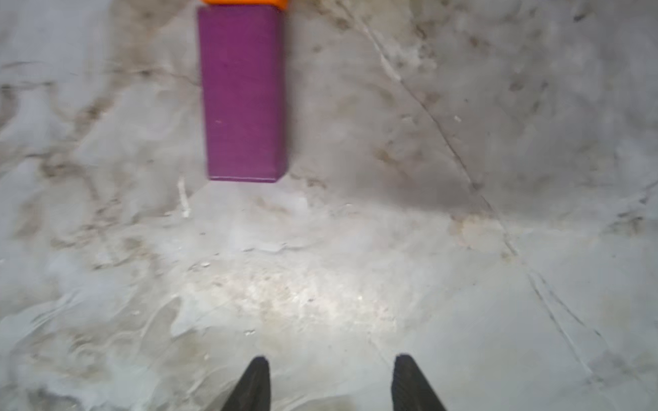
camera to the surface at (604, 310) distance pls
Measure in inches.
approximately 5.4 in
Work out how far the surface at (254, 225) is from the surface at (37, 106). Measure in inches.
approximately 4.3 in
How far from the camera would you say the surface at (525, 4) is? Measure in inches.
approximately 4.4 in
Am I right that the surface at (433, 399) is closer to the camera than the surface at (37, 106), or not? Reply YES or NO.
YES
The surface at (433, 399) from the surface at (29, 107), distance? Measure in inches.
approximately 7.6 in
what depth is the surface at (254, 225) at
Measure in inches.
approximately 5.9 in
